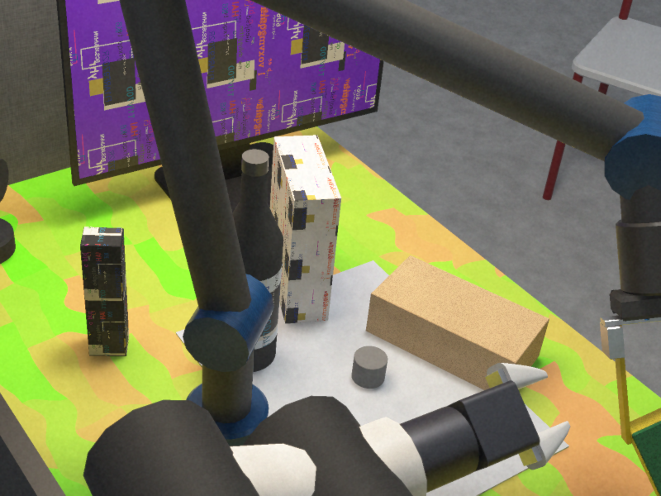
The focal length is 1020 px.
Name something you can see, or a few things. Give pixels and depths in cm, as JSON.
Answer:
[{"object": "box", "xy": [305, 226], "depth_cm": 128.1}, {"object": "cylinder", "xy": [369, 367], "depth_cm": 127.6}]

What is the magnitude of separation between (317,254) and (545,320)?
0.31 m

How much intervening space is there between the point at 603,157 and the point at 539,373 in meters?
0.22

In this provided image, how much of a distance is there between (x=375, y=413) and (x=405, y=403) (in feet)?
0.14

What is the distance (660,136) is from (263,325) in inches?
18.00

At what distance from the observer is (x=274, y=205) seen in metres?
1.40

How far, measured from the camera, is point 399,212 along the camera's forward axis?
1.61 m

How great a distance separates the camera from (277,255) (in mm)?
1205

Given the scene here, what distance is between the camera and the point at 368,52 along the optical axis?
3.045ft

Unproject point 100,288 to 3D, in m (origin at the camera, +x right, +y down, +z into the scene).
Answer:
(-0.278, 0.049, 1.236)

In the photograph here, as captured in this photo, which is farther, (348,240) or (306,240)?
(348,240)

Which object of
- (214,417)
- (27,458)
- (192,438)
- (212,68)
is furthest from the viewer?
(212,68)

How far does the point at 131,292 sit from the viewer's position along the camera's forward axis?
1.41 m

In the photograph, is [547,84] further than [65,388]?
No

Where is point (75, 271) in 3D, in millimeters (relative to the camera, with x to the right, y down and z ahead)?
(-357, 33, 1432)

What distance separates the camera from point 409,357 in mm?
1346

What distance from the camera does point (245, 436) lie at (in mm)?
1176

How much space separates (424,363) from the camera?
1.34m
